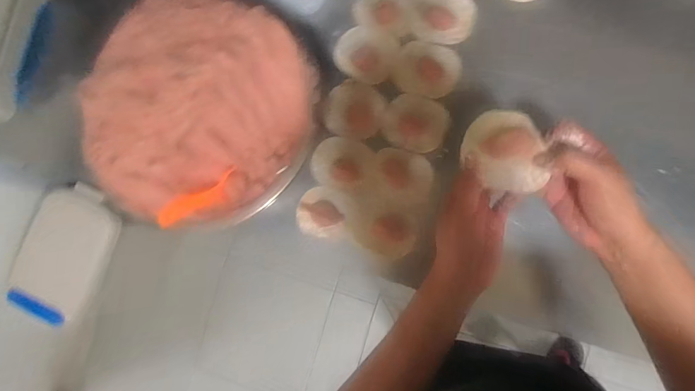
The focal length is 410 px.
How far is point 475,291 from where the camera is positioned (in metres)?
0.385

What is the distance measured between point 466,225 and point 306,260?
1096 mm

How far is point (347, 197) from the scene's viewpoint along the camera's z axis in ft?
1.796

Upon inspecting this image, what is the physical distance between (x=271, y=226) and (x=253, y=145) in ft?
3.185

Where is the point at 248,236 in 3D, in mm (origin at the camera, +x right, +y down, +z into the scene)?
(-346, 144, 1428)

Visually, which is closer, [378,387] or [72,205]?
[378,387]

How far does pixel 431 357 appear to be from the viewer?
386 mm

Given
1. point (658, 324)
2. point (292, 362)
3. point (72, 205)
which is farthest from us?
point (292, 362)

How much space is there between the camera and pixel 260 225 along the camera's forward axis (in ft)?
4.636

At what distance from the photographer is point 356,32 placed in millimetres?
567

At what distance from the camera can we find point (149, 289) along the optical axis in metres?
1.450

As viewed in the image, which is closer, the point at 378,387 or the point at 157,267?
the point at 378,387

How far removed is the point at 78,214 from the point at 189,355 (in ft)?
2.237

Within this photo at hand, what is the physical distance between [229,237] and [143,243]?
0.272m

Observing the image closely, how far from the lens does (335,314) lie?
4.514ft

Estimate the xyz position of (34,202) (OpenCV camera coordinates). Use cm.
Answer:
(-86.3, 2.0, 113.0)

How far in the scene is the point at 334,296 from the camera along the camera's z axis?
138.5 centimetres

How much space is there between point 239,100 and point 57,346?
4.684 feet

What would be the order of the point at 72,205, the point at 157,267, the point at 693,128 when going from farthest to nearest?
1. the point at 157,267
2. the point at 72,205
3. the point at 693,128

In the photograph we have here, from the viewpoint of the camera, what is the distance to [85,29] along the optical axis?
74.8 cm

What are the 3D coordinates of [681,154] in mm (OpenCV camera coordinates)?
(407, -50, 500)

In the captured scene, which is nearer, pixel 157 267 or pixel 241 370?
pixel 157 267

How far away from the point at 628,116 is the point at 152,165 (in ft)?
1.860
